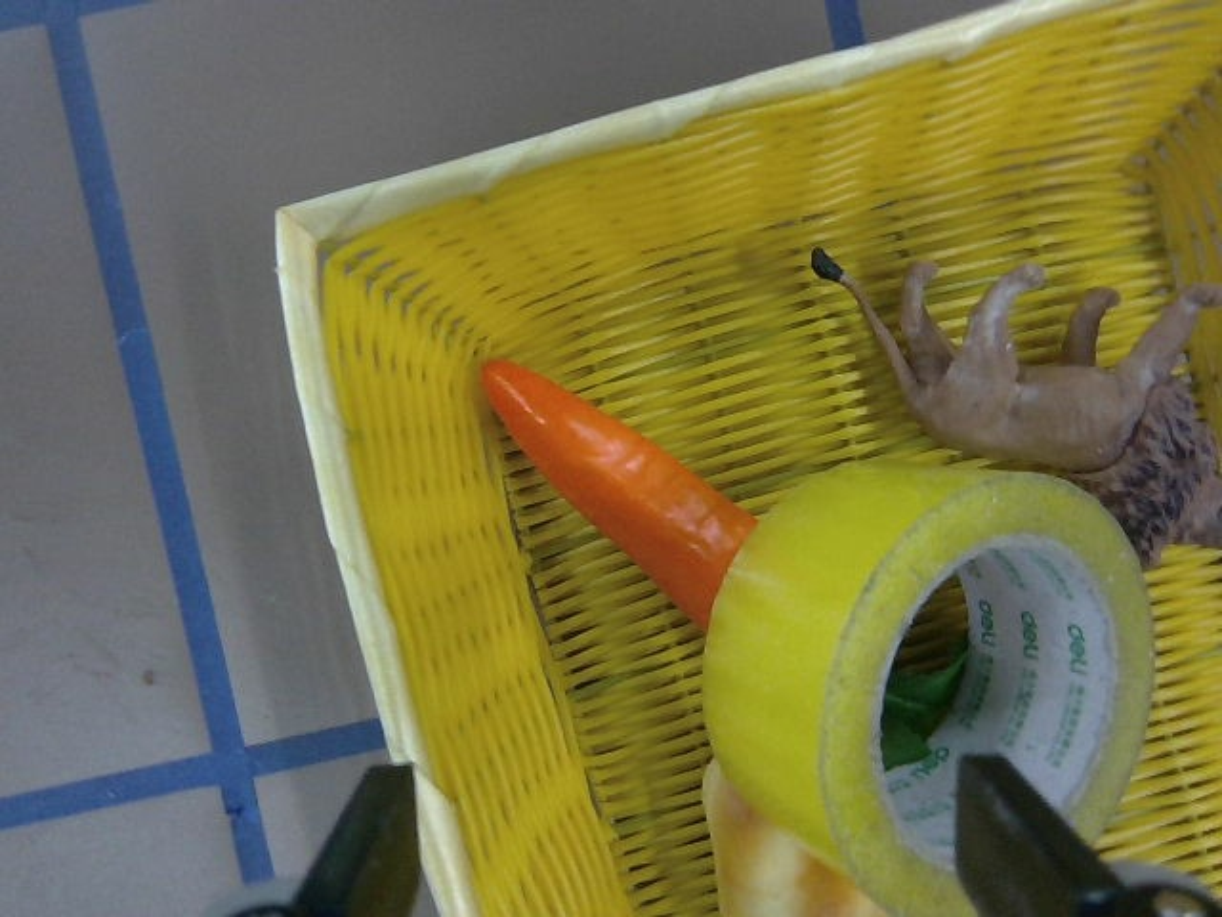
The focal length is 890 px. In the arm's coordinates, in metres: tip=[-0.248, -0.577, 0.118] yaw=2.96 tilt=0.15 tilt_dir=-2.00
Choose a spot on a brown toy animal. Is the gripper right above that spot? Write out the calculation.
Brown toy animal: pixel (1032, 394)
Where the gripper would land: (642, 662)
Offset right in the picture ≈ 0.107 m
Offset up in the picture ≈ 0.076 m
Picture right, in the arm's axes = (cos(yaw), sin(yaw)) = (cos(2.96), sin(2.96)) = (-0.984, 0.181)
Picture up, in the arm's axes = (-sin(yaw), cos(yaw)) = (-0.181, -0.984)
Move = offset right * picture right + offset up * picture up = 0.107 * (-0.984, 0.181) + 0.076 * (-0.181, -0.984) = (-0.119, -0.055) m
New position = tip + move = (-0.248, -0.577) + (-0.119, -0.055) = (-0.367, -0.632) m
Length of the move = sqrt((-0.119)^2 + (-0.055)^2) = 0.131 m
Lined up (within 0.02 m)? 0.131 >= 0.02, so no
